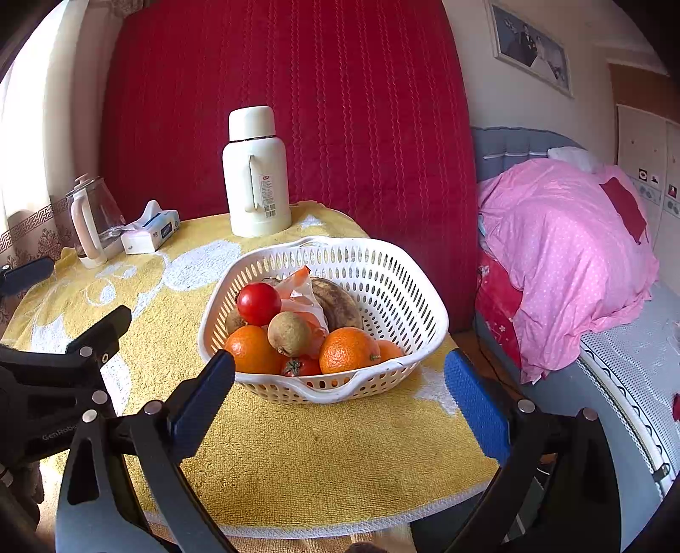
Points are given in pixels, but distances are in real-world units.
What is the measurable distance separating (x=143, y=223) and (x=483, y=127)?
1.629 metres

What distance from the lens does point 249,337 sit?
0.507 feet

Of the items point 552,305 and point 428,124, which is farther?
point 428,124

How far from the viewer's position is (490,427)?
0.063 m

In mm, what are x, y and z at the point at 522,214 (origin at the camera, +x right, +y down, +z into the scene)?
(791, -276, 884)

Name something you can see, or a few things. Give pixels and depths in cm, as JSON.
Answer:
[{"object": "yellow towel-covered table", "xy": [298, 451], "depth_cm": 14.5}, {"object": "white plastic basket", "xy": [395, 272], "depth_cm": 24.2}, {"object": "brown kiwi", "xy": [289, 333], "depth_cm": 14.4}, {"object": "dark banana", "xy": [338, 303], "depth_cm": 23.7}, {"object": "red tomato", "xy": [258, 303], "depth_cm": 16.4}]

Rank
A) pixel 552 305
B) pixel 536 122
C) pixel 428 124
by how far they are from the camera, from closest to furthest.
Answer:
pixel 552 305
pixel 428 124
pixel 536 122

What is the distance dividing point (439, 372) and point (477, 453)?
0.084 meters

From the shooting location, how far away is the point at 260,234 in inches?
18.34

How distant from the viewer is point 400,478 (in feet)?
0.415

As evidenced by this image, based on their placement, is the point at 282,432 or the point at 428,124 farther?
the point at 428,124

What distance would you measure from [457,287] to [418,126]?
75.2 cm

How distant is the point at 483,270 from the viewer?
1.124 m

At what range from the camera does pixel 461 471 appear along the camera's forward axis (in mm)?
124

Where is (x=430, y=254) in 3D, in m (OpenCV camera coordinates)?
(0.406, -0.108, 1.083)

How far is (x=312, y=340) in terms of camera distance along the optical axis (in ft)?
0.499

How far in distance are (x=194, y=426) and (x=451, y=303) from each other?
4.111 feet

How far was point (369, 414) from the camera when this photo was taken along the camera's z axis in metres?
0.173
